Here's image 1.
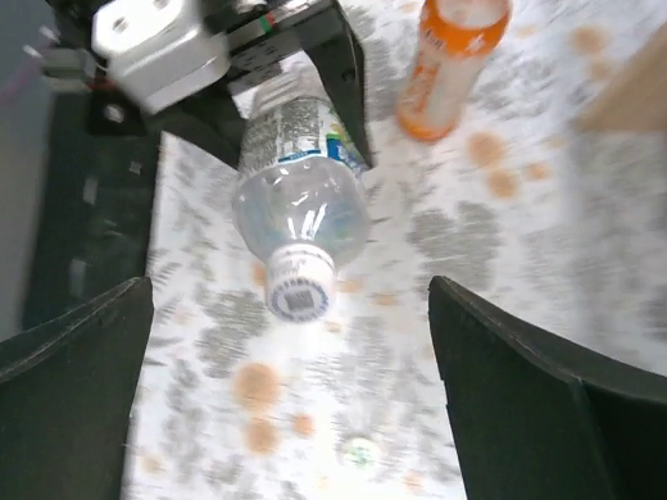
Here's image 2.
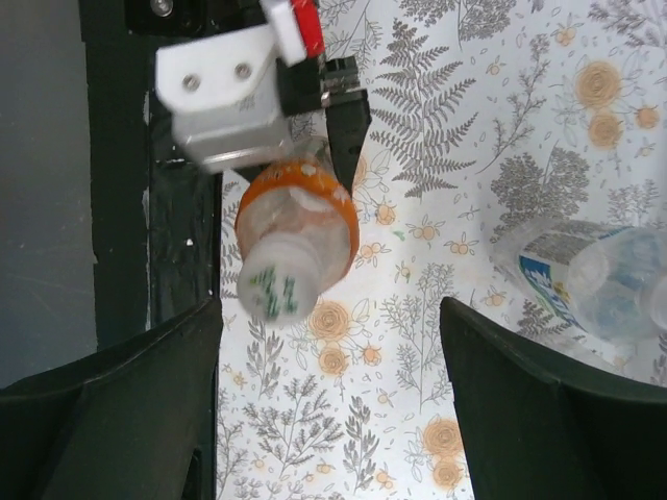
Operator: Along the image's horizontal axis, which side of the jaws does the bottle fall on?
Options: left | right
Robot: right
